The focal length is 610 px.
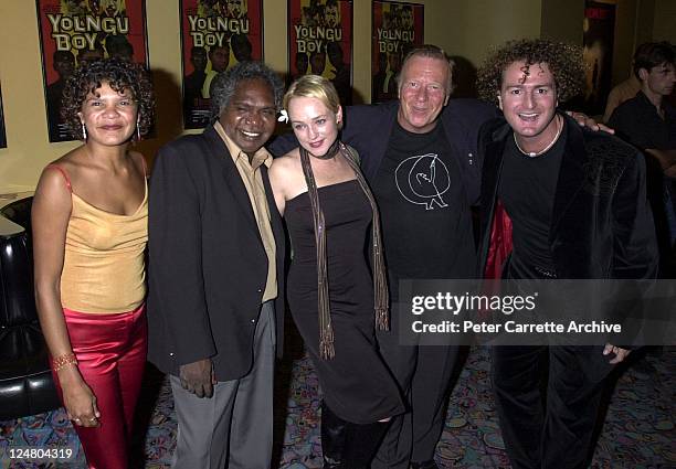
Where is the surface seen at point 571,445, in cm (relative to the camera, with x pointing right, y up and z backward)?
(90, -81, -235)

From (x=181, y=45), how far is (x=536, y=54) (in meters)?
2.87

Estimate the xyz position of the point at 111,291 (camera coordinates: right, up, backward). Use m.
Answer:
(-0.66, -0.17, -1.78)

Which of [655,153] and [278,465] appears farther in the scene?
[655,153]

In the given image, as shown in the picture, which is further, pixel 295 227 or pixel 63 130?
pixel 63 130

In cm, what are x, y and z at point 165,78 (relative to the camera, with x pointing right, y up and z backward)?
(-120, 108, -425)

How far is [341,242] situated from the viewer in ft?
6.88

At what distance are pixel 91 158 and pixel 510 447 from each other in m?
1.99

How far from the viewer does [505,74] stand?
217 cm

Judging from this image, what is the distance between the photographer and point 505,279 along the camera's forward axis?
2.44 metres

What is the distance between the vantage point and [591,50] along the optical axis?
7.16 m

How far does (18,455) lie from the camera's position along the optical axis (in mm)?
2822

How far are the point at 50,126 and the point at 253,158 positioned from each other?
2.38 metres

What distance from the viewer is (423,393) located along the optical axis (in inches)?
99.5

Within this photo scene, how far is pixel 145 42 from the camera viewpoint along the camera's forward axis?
405cm

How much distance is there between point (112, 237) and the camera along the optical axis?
1744 millimetres

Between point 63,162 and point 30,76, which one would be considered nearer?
point 63,162

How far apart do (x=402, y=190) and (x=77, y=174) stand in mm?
1154

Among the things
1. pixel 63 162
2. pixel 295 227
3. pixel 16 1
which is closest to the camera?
pixel 63 162

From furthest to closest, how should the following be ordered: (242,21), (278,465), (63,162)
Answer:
(242,21) > (278,465) > (63,162)

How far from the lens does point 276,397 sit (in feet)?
11.1

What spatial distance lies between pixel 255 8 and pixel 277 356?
329 centimetres

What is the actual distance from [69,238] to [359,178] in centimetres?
97
